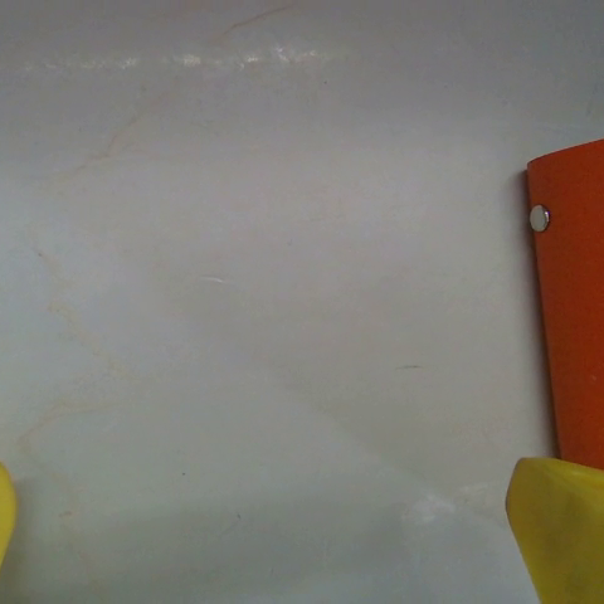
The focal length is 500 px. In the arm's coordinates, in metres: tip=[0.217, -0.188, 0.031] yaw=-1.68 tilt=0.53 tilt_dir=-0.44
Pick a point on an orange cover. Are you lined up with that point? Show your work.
Orange cover: pixel (595, 185)
Where the gripper would land: (244, 461)
Offset right in the image ≈ 0.073 m
Offset up in the image ≈ 0.059 m
Image right, in the arm's axes = (cos(yaw), sin(yaw)) = (cos(-1.68), sin(-1.68)) = (-0.109, -0.994)
Image up, in the arm's axes = (-sin(yaw), cos(yaw)) = (0.994, -0.109)
Move = offset right * image right + offset up * image up = 0.073 * (-0.109, -0.994) + 0.059 * (0.994, -0.109) = (0.051, -0.079) m
Target = tip + move = (0.217, -0.188) + (0.051, -0.079) = (0.268, -0.267) m
Distance to move = sqrt(0.051^2 + (-0.079)^2) = 0.094 m
Lined up (within 0.02 m)? 0.094 >= 0.02, so no
